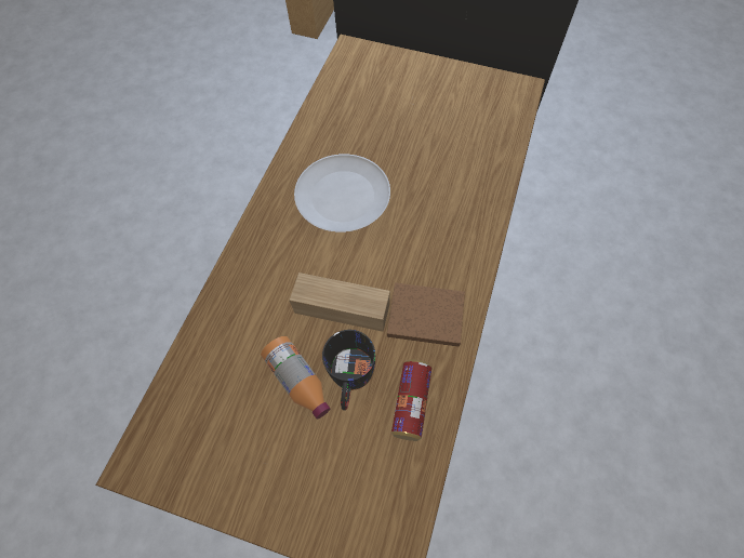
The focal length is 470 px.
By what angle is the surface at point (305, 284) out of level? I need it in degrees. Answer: approx. 0°
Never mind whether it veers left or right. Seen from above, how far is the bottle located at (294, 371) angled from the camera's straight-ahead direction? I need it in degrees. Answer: approx. 35°
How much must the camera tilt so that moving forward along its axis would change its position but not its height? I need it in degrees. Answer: approx. 63°
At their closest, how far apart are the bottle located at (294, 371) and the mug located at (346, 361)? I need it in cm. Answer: approx. 2 centimeters
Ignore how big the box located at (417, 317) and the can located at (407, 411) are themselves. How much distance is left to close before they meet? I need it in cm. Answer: approx. 5 centimeters
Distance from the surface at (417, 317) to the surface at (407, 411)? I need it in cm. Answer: approx. 19 centimeters
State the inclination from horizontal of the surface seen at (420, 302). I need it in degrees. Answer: approx. 0°
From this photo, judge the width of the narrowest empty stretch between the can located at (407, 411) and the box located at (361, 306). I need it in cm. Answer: approx. 8 centimeters
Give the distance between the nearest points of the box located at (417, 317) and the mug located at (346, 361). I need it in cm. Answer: approx. 5 centimeters
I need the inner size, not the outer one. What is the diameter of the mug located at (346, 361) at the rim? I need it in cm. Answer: approx. 9 centimeters
